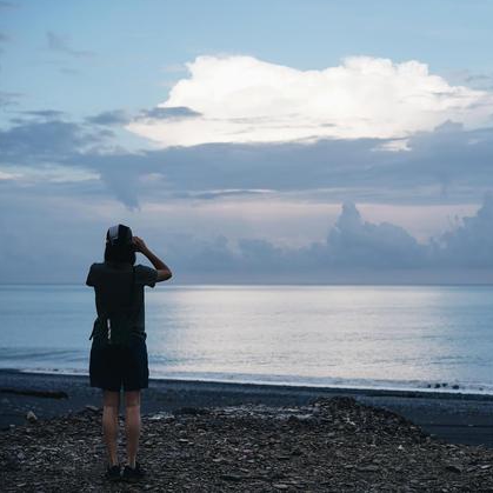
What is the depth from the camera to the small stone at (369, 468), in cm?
1052.3
